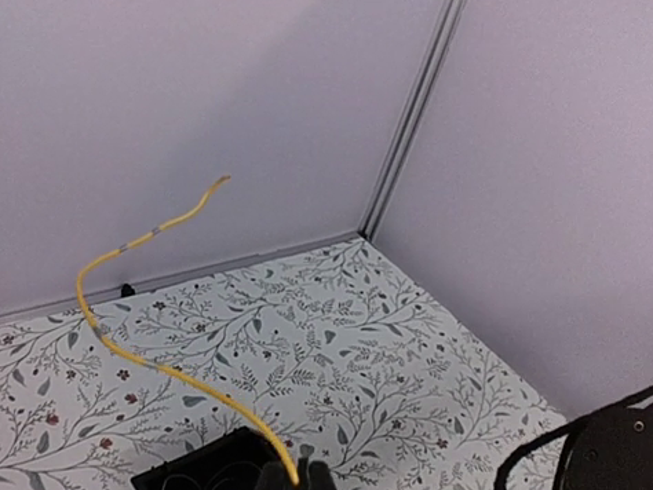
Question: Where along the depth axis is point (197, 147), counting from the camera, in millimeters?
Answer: Somewhere near 653 millimeters.

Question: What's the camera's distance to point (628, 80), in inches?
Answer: Point (628, 80) sits about 24.6 inches away.

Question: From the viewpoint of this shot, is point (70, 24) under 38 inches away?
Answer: Yes

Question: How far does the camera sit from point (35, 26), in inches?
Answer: About 15.7 inches.

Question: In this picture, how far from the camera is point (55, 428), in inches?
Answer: I'd say 18.1 inches.

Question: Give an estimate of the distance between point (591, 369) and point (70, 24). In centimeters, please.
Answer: Roughly 96.0 centimeters in a straight line.

